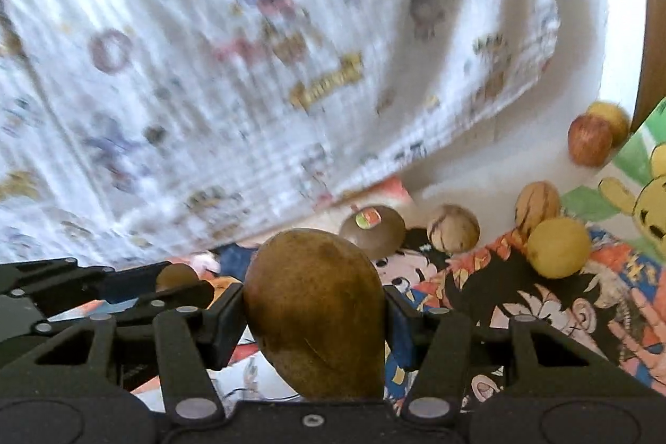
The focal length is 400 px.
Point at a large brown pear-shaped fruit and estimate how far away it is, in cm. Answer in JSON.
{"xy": [317, 310], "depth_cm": 11.4}
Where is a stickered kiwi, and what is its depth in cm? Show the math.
Location: (373, 231)
Opposite edges: (355, 213), (400, 249)
Span in the image = sqrt((400 - 355)^2 + (249 - 213)^2) = 58 px
Real span: about 5.4 cm
Depth = focal length * real span / span in the image = 400 * 5.4 / 58 = 37.2 cm
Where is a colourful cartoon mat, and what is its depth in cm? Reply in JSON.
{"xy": [628, 336], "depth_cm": 23.7}
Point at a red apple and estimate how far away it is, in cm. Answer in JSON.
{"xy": [588, 140], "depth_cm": 39.8}
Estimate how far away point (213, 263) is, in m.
0.401
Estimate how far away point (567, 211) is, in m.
0.358
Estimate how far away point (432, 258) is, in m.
0.364
